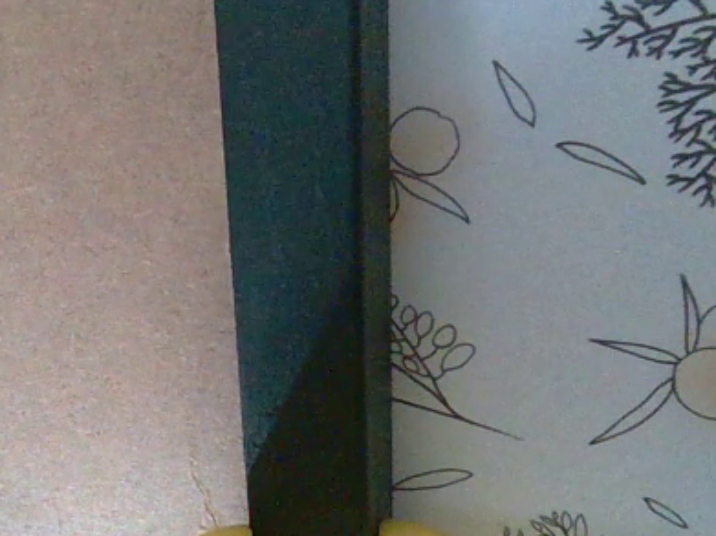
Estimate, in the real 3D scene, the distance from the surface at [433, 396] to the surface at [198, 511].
About 4.2 cm.

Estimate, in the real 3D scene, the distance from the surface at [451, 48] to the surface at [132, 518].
About 8.4 cm.

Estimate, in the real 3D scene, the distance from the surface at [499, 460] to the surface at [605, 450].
About 1.3 cm.

